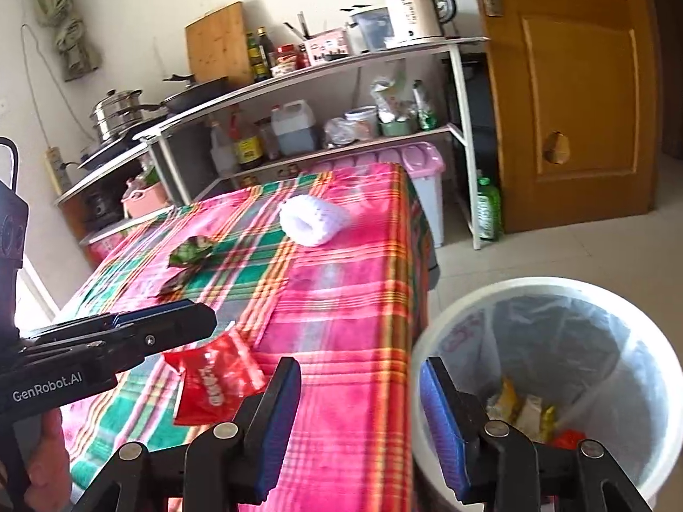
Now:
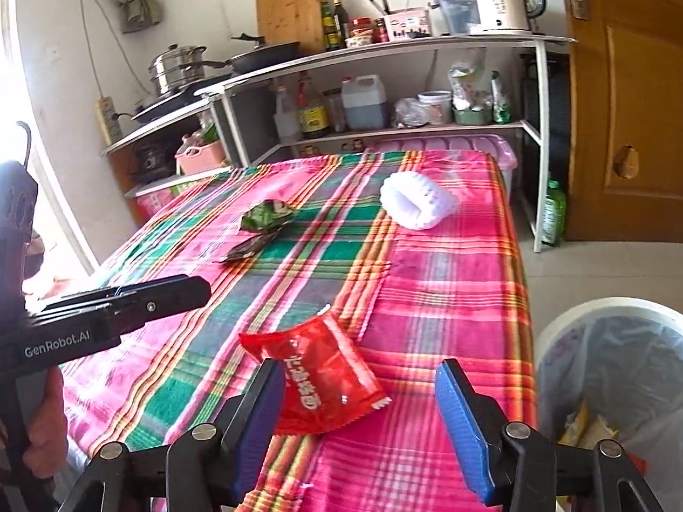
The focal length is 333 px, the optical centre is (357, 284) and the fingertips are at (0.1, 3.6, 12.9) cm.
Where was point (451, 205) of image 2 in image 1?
[342, 220]
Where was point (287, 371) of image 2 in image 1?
[200, 378]
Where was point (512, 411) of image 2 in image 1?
[377, 392]
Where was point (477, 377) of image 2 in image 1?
[351, 366]
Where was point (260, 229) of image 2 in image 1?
[186, 264]
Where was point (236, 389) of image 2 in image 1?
[164, 398]
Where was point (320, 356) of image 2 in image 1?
[225, 363]
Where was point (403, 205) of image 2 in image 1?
[300, 226]
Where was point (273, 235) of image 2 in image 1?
[197, 267]
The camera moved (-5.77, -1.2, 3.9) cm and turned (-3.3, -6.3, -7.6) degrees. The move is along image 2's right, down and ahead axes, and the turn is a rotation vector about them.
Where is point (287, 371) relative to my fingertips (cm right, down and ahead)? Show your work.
Match in image 1: (200, 378)
Lens distortion: too large to triangulate
Depth by eye ~ 20.8 cm
Right of the camera ~ -4.6 cm
Down from the camera ~ 5.7 cm
From the fingertips = (right, down, depth) - fingertips = (-4.6, 5.7, 20.8) - (0.1, 3.6, 12.9) = (-4.7, 2.1, 7.9) cm
Would closing now pinch that exact spot? no
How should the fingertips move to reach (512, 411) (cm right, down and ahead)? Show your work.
Match in image 1: (377, 392)
Lens distortion: too large to triangulate
Depth by eye ~ 15.7 cm
Right of the camera ~ 8.4 cm
Down from the camera ~ 6.9 cm
From the fingertips = (right, down, depth) - fingertips = (8.4, 6.9, 15.7) - (0.1, 3.6, 12.9) = (8.3, 3.3, 2.8) cm
Would closing now pinch that exact spot? no
